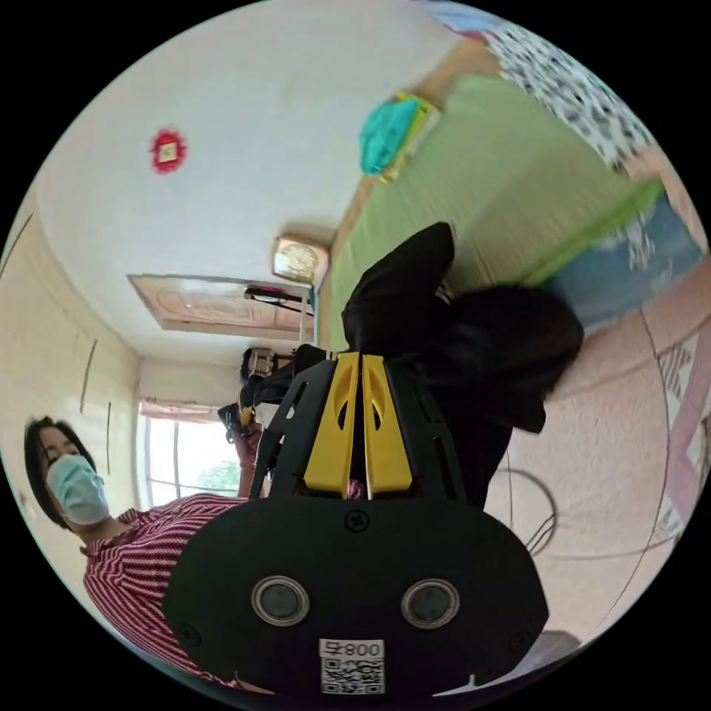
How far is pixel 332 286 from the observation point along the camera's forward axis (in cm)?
101.5

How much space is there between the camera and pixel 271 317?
1943mm

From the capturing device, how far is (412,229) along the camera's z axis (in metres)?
0.424

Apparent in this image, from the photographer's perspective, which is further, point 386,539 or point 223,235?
point 223,235

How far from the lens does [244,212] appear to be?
0.837 meters

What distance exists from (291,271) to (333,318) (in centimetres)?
58.5

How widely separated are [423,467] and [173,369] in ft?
12.269

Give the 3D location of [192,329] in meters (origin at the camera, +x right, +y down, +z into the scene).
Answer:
(-1.862, -0.355, 1.875)

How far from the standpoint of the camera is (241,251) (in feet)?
3.543

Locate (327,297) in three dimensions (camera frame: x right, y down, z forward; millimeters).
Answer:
(-165, -351, 1094)

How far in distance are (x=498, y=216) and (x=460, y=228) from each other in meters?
0.082

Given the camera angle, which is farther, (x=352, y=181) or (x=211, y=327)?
(x=211, y=327)

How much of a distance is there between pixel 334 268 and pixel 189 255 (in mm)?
1020

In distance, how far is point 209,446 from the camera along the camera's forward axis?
264.8cm

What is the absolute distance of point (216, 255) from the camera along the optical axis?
41.99 inches

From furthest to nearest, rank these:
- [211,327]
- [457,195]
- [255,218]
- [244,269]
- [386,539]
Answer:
[211,327] → [244,269] → [255,218] → [457,195] → [386,539]

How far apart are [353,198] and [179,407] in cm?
334.0

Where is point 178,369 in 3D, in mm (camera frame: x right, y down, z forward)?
(-2772, 117, 2495)

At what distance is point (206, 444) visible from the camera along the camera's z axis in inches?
104.00

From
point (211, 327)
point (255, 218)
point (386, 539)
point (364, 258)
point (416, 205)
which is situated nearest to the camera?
point (386, 539)

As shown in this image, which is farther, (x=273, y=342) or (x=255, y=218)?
(x=273, y=342)

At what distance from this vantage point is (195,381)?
2578 mm

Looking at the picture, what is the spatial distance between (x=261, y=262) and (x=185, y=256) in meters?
0.560
